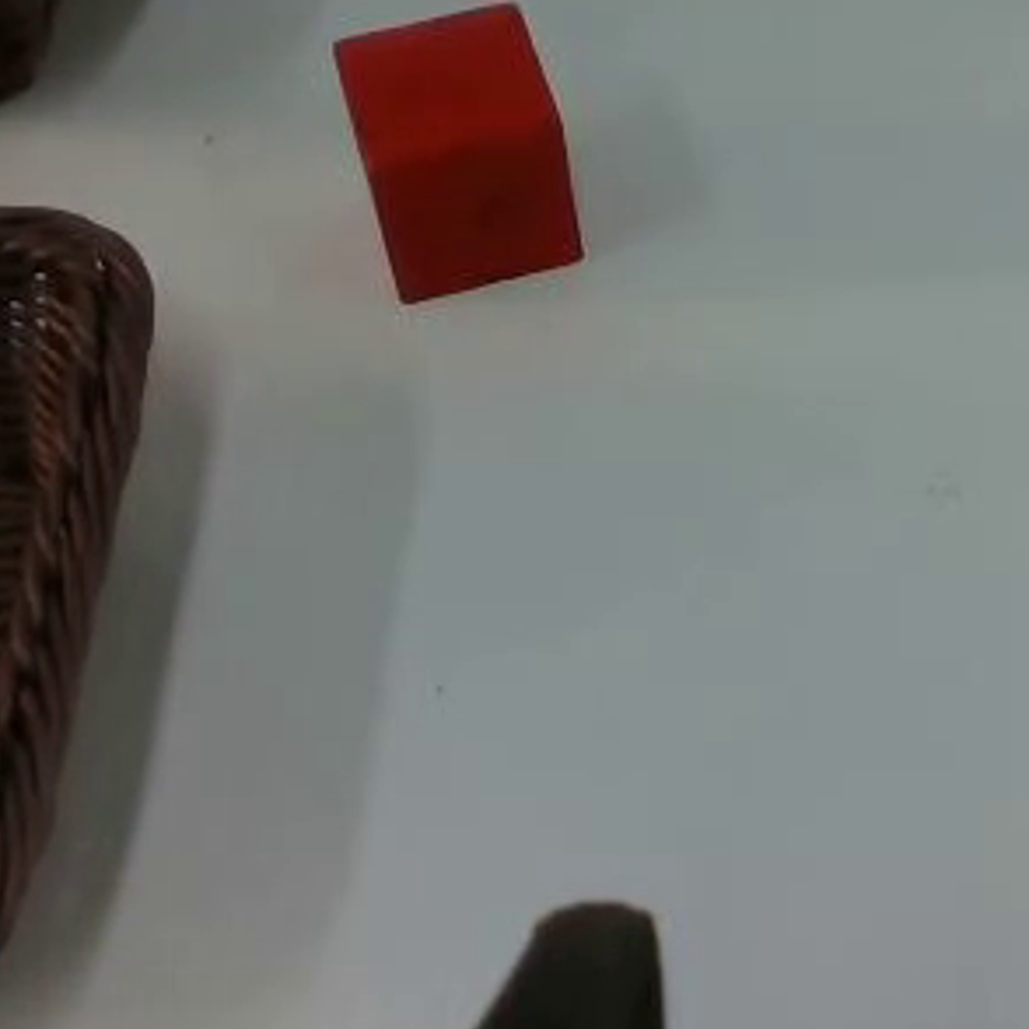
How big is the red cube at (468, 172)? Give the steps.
Actual span ~ 6.7 cm
Endpoints: (431, 21), (496, 282)
Span in the image = sqrt((496 - 431)**2 + (282 - 21)**2) = 269 px
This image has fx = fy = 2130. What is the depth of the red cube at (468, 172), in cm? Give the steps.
Depth = focal length * actual span / span in the image = 2130 * 6.7 / 269 = 53.1 cm
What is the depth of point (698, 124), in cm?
58.5
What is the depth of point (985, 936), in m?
0.423
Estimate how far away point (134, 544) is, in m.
0.501
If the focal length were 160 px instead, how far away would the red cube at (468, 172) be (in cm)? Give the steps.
Depth = focal length * actual span / span in the image = 160 * 6.7 / 269 = 4.0 cm
